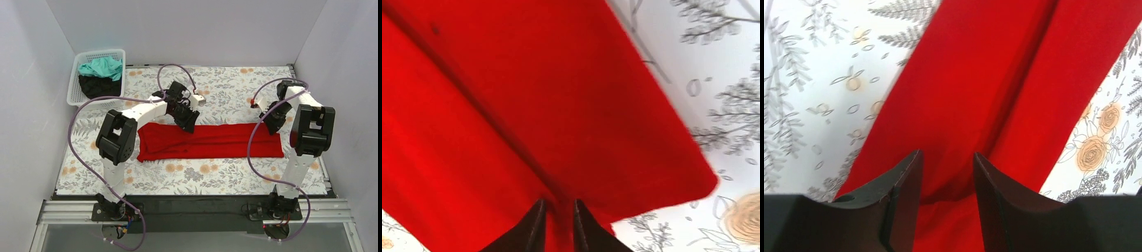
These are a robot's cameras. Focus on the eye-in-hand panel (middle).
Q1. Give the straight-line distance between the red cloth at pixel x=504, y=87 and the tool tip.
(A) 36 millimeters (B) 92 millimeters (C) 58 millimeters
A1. C

